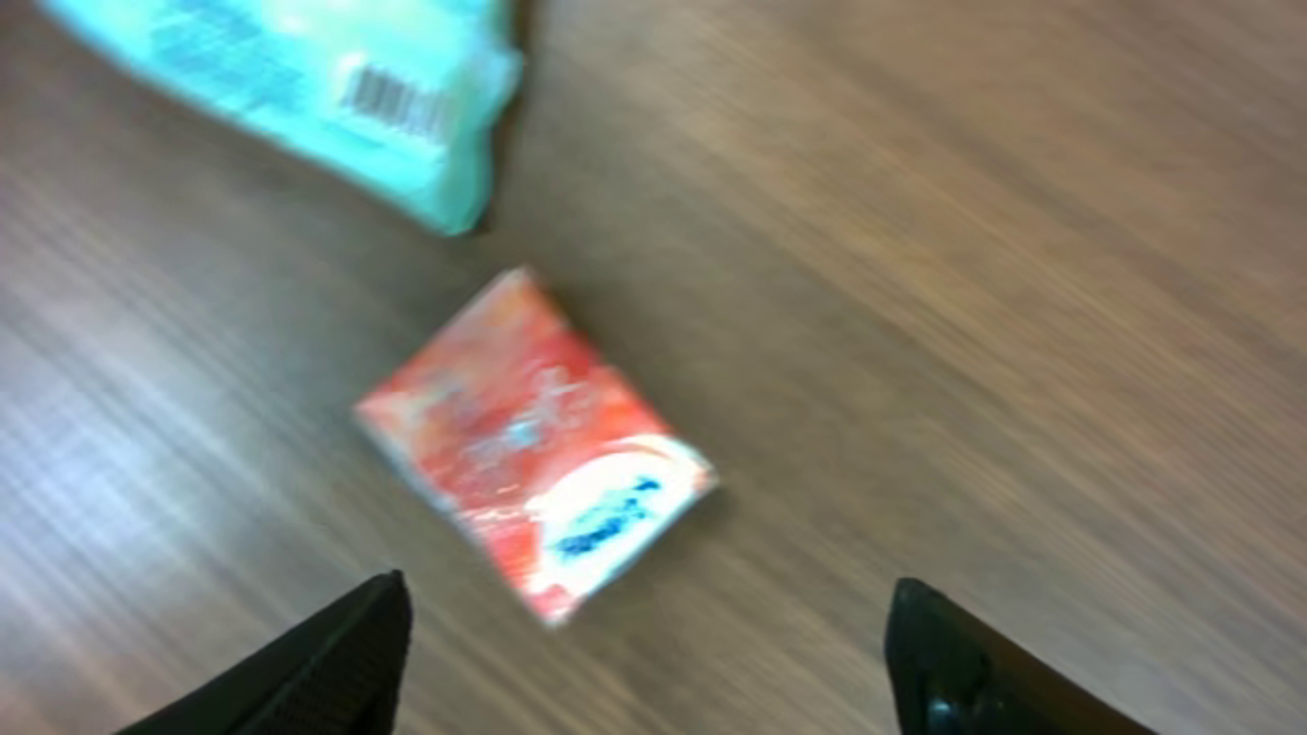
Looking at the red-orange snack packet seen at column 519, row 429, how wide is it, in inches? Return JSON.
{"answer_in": 2.8}

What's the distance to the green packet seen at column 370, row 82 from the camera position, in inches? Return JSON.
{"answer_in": 6.5}

